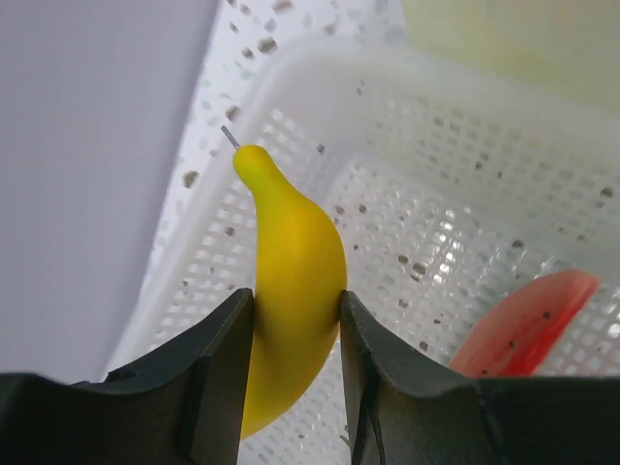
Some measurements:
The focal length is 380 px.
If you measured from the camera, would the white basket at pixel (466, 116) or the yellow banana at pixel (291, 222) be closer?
The yellow banana
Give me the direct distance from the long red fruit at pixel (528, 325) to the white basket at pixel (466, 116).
124 millimeters
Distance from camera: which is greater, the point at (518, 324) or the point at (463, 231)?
The point at (463, 231)
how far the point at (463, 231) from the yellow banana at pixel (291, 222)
185 millimeters
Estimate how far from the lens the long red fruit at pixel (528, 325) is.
217 millimeters
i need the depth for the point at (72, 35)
273 millimeters
